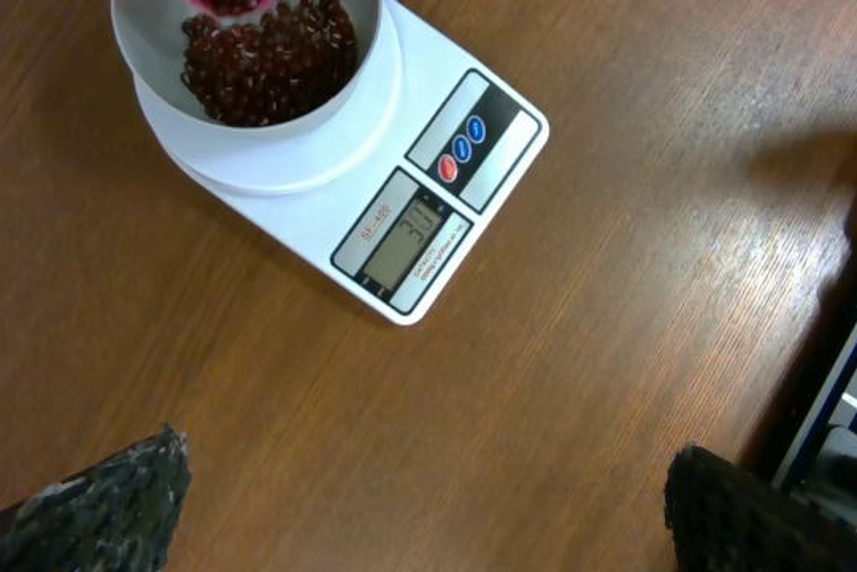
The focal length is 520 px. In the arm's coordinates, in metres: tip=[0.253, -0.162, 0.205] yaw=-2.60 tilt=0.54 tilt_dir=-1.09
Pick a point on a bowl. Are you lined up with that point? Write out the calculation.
Bowl: pixel (161, 48)
Spot straight below the gripper: (419, 372)
Error right in the image ≈ -0.129 m
Error up in the image ≈ 0.163 m
Image right, in the arm's axes = (cos(yaw), sin(yaw)) = (cos(-2.60), sin(-2.60)) = (-0.857, -0.516)
Image up, in the arm's axes = (-sin(yaw), cos(yaw)) = (0.516, -0.857)
Move = error right × image right + error up × image up = -0.129 × (-0.857, -0.516) + 0.163 × (0.516, -0.857) = (0.195, -0.073) m
Goal = tip + move = (0.253, -0.162) + (0.195, -0.073) = (0.448, -0.235) m
Length of the move = √(0.195² + (-0.073)²) = 0.208 m
Lined up (within 0.02 m)? 0.208 ≥ 0.02, so no
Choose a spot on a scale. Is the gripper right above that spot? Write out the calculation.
Scale: pixel (376, 193)
Spot straight below the gripper: (419, 372)
Error right in the image ≈ -0.026 m
Error up in the image ≈ 0.103 m
Image right, in the arm's axes = (cos(yaw), sin(yaw)) = (cos(-2.60), sin(-2.60)) = (-0.857, -0.516)
Image up, in the arm's axes = (-sin(yaw), cos(yaw)) = (0.516, -0.857)
Move = error right × image right + error up × image up = -0.026 × (-0.857, -0.516) + 0.103 × (0.516, -0.857) = (0.075, -0.075) m
Goal = tip + move = (0.253, -0.162) + (0.075, -0.075) = (0.328, -0.237) m
Length of the move = √(0.075² + (-0.075)²) = 0.106 m
Lined up (within 0.02 m)? 0.106 ≥ 0.02, so no
